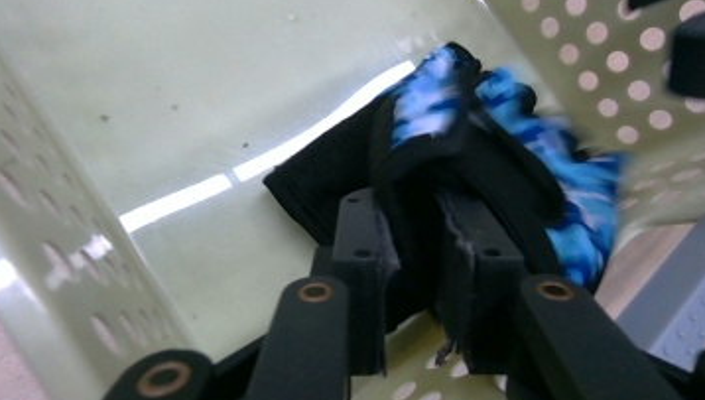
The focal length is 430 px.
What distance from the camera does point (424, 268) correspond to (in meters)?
0.097

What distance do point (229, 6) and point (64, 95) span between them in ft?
0.224

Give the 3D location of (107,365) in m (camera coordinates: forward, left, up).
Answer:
(0.063, 0.035, -0.024)

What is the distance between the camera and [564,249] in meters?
0.098

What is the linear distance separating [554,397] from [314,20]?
165mm

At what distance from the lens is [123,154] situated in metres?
0.146

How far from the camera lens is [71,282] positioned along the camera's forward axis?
7.7 cm

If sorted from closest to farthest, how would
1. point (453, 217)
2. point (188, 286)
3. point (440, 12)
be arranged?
1. point (453, 217)
2. point (188, 286)
3. point (440, 12)

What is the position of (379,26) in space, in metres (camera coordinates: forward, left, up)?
(0.188, -0.012, 0.077)

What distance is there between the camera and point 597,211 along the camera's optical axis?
0.115 meters

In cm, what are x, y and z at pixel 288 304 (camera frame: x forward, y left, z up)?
(6.7, 1.0, -1.6)

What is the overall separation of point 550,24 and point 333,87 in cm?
10.4

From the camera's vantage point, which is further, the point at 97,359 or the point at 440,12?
the point at 440,12

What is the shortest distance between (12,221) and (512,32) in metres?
0.208

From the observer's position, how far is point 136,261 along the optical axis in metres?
0.139

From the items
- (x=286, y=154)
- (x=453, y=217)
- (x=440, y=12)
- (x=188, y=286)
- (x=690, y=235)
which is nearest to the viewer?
(x=453, y=217)

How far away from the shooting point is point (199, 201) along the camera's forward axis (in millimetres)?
149

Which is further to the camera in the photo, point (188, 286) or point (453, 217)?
point (188, 286)

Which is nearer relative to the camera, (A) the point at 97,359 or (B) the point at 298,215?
(A) the point at 97,359

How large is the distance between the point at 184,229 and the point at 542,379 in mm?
120

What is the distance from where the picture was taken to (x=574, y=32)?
18.1cm

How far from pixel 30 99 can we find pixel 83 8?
39 millimetres

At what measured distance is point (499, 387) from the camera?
8.8 centimetres
